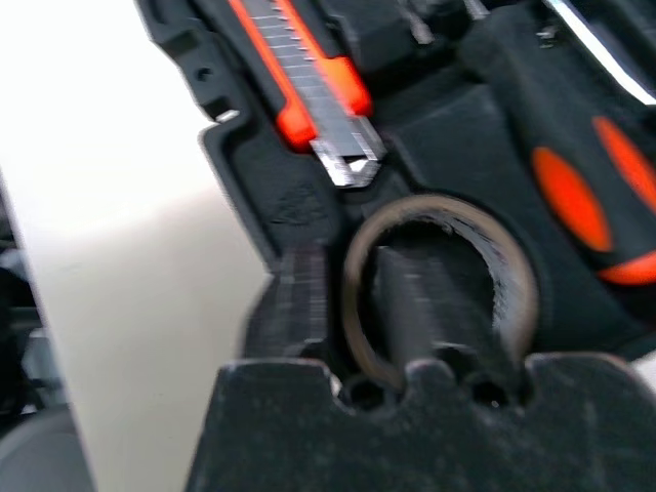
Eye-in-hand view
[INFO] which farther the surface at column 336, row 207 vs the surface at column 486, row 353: the surface at column 336, row 207
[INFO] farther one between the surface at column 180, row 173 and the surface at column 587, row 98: the surface at column 180, row 173
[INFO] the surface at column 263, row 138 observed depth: 12cm
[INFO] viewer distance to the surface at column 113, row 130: 15cm
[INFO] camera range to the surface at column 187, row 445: 12cm
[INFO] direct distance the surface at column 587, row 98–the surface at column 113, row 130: 15cm
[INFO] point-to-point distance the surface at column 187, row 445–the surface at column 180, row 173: 9cm
